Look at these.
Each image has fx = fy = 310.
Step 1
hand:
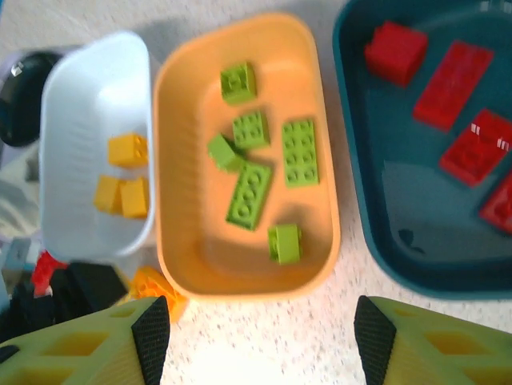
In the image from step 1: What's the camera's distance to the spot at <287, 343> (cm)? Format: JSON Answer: {"value_cm": 29.3}
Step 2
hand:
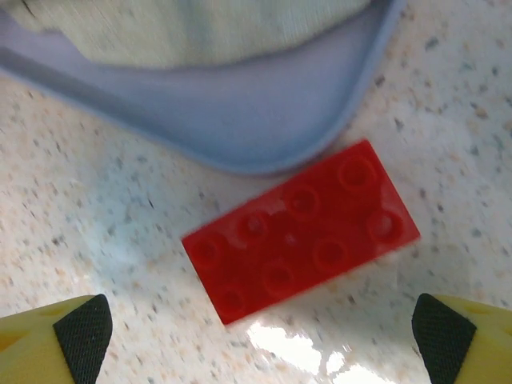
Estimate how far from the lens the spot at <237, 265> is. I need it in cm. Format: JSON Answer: {"value_cm": 9.2}
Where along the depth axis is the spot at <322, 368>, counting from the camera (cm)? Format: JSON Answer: {"value_cm": 10.9}
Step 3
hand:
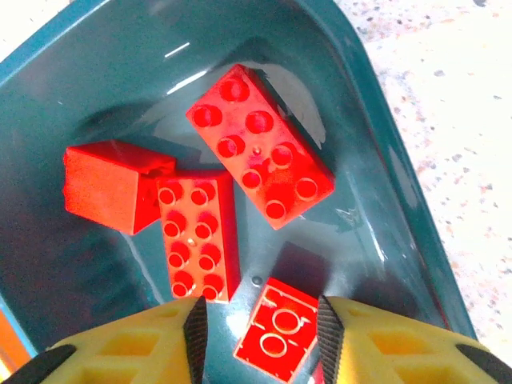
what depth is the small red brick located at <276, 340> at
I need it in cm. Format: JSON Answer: {"value_cm": 15.0}
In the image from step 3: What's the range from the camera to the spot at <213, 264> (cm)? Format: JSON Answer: {"value_cm": 14.7}
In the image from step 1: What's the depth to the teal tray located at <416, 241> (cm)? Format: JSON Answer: {"value_cm": 26.0}
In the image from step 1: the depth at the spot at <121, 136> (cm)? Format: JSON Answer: {"value_cm": 36.1}
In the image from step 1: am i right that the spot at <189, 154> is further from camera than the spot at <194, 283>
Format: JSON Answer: {"value": true}
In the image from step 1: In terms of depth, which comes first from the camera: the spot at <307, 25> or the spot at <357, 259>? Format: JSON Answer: {"value": "spot at <357, 259>"}
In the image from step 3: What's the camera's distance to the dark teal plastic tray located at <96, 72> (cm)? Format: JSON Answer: {"value_cm": 11.5}
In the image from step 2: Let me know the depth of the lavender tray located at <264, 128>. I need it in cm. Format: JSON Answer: {"value_cm": 10.6}
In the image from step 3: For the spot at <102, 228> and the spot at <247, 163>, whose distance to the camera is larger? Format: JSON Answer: {"value": "spot at <102, 228>"}
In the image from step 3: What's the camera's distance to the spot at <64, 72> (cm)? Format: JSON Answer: {"value_cm": 10.6}
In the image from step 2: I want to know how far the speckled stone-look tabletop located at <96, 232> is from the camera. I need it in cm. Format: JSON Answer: {"value_cm": 12.6}
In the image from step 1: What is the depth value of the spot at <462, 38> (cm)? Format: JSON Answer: {"value_cm": 26.8}
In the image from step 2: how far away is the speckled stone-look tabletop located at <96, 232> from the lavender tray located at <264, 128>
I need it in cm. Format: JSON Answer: {"value_cm": 8.0}
